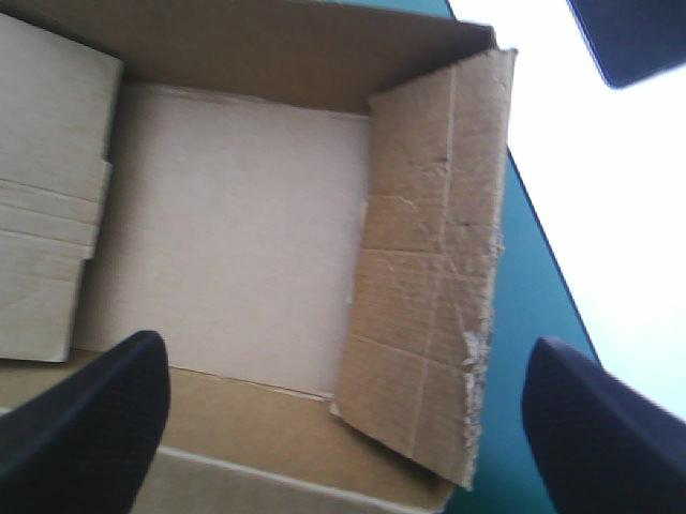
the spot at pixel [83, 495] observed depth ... 0.085 meters
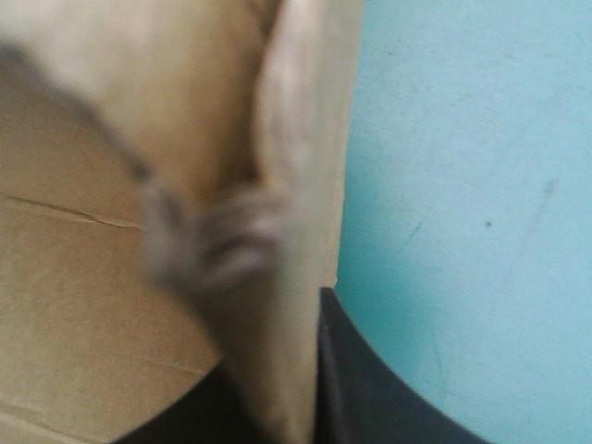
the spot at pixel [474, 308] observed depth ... 0.246 meters
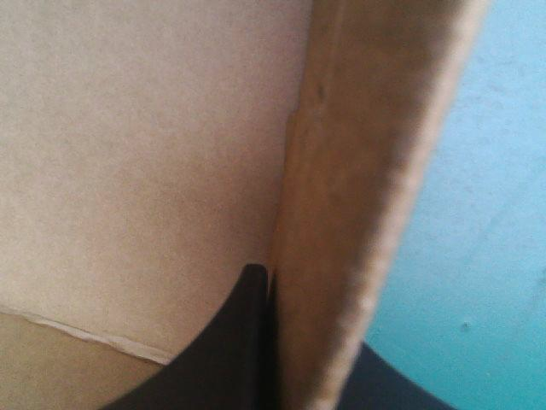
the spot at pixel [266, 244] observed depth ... 0.176 meters
